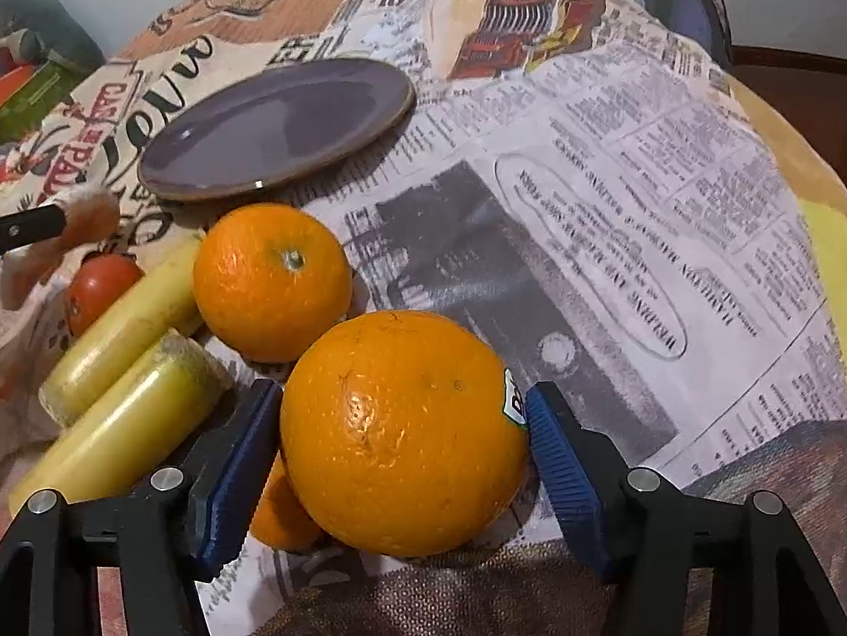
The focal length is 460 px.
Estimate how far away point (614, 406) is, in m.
0.136
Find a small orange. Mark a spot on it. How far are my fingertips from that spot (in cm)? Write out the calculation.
Where the fingertips would meet: pixel (404, 403), depth ≈ 12.9 cm
Small orange: pixel (273, 280), depth ≈ 15.6 cm
Ahead = object depth − fingertip depth = 15.6 − 12.9 = 2.7 cm
Right of the fingertips ≈ -4.6 cm
Down from the fingertips ≈ -3.6 cm
Straight-line distance = √(ahead² + right² + down²) = √(2.7² + (-4.6)² + (-3.6)²) = 6.4 cm
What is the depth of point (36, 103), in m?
1.077
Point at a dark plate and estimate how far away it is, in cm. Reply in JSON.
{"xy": [289, 121], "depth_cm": 30.0}
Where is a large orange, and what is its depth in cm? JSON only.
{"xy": [404, 453], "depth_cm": 8.9}
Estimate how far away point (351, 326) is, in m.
0.113
